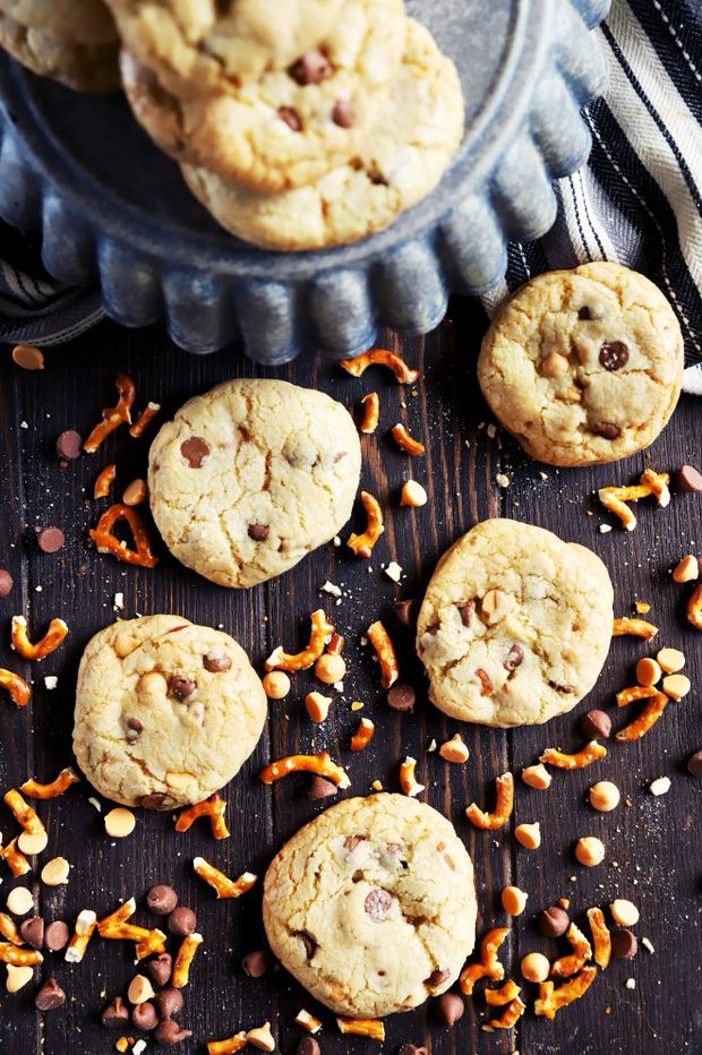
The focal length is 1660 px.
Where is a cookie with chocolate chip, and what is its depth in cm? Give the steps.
Location: (371, 906)
Edges: (342, 1014), (403, 797)
Size in pixels = √((403 - 342)² + (1014 - 797)²) = 225 px
Physical size ≈ 7.5 cm
Depth = focal length · physical size / size in pixels = 1660 · 7.5 / 225 = 55.3 cm
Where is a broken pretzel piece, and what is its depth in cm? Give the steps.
Location: (381, 361)
Edges: (341, 359), (418, 371)
Size in pixels = √((418 - 341)² + (371 - 359)²) = 78 px
Physical size ≈ 2.7 cm
Depth = focal length · physical size / size in pixels = 1660 · 2.7 / 78 = 57.5 cm
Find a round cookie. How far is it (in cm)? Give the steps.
Location: (364, 181)
Edges: (246, 240), (461, 97)
Size in pixels = √((461 - 246)² + (240 - 97)²) = 258 px
Physical size ≈ 6.8 cm
Depth = focal length · physical size / size in pixels = 1660 · 6.8 / 258 = 43.8 cm
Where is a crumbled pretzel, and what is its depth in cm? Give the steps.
Location: (306, 766)
Edges: (262, 770), (345, 771)
Size in pixels = √((345 - 262)² + (771 - 770)²) = 83 px
Physical size ≈ 2.8 cm
Depth = focal length · physical size / size in pixels = 1660 · 2.8 / 83 = 56.0 cm
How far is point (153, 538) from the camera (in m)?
0.57
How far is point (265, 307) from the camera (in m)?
0.46
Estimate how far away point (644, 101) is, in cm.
54.6
